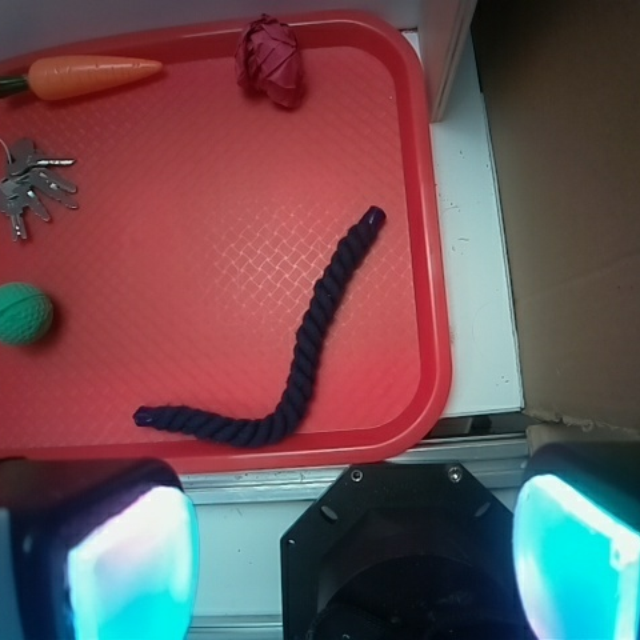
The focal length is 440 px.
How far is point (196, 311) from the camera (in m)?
0.295
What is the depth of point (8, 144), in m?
0.312
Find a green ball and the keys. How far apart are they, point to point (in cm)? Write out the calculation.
Green ball: at (18, 312), depth ≈ 26.0 cm
Keys: at (23, 187), depth ≈ 30.1 cm
Difference in the image plane ≈ 9.7 cm
Depth difference = 30.1 − 26.0 = 4.1 cm
Distance = √(difference in the image plane² + depth difference²) = √(9.7² + 4.1²) = 10.5 cm
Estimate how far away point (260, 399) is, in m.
0.287
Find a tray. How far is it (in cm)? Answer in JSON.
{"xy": [428, 266], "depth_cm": 28.1}
